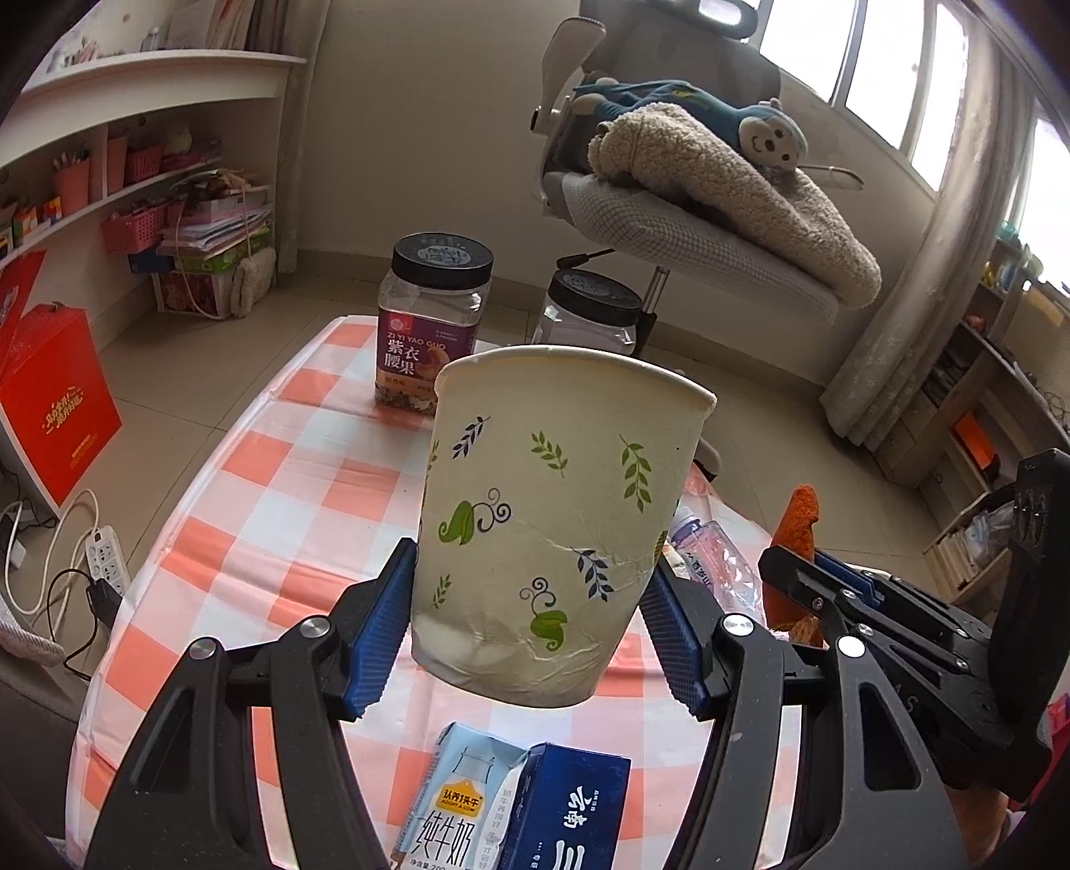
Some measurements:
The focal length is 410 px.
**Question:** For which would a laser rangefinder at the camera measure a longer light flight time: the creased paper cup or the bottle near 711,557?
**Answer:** the bottle

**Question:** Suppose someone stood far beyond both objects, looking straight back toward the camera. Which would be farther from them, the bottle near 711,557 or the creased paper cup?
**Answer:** the creased paper cup

